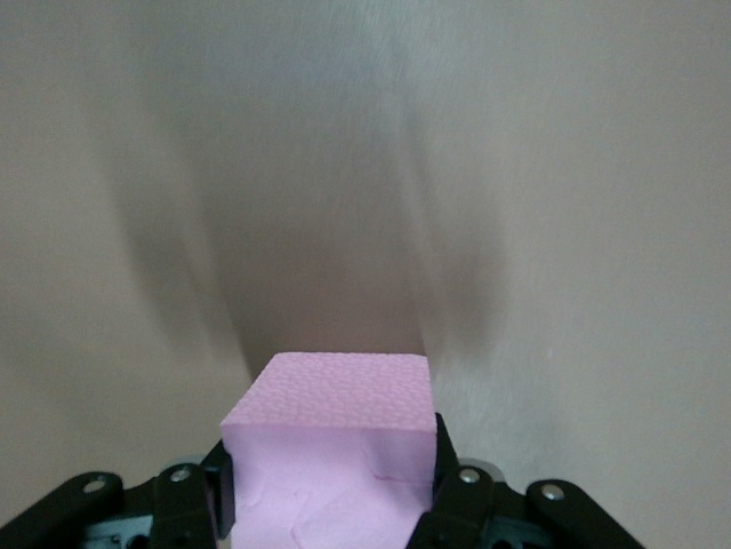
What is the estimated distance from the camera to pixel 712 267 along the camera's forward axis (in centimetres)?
16.1

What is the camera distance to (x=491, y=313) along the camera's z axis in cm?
17.0

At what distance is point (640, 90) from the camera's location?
15.3 cm

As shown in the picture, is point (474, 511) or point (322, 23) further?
point (322, 23)

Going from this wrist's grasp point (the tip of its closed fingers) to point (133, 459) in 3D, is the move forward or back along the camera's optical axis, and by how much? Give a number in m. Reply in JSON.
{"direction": "forward", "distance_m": 0.029}

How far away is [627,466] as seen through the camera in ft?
0.580

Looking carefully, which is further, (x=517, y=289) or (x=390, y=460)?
(x=517, y=289)

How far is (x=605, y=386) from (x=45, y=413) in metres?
0.237

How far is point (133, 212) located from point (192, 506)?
122mm

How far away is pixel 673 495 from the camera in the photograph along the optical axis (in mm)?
178

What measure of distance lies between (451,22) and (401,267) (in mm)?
88

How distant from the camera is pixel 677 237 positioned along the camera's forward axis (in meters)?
0.160

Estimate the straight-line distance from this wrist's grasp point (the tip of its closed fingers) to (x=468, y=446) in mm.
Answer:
54

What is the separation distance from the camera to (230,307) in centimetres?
17.8

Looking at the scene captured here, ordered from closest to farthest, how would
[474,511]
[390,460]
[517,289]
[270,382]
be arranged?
[474,511], [390,460], [270,382], [517,289]

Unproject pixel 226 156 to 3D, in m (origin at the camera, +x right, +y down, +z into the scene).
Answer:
(-0.054, -0.047, 0.167)

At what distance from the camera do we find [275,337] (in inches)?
7.03

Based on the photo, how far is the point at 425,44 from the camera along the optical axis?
155mm

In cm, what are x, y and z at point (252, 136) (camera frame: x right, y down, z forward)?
(-4.3, -5.3, 16.5)

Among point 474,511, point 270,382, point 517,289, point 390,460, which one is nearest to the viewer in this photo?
point 474,511

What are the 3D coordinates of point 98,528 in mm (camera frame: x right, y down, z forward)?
(-60, 56, 98)

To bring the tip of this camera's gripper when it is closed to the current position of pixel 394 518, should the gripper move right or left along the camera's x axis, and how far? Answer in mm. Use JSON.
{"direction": "right", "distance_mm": 18}

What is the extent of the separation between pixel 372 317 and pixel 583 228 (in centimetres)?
8.5

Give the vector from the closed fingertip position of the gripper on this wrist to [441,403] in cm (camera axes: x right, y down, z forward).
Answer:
(4.0, -1.2, 1.4)

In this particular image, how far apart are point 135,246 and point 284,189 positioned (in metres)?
0.066

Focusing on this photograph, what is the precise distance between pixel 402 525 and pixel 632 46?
172 millimetres

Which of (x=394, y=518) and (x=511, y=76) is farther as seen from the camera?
(x=511, y=76)
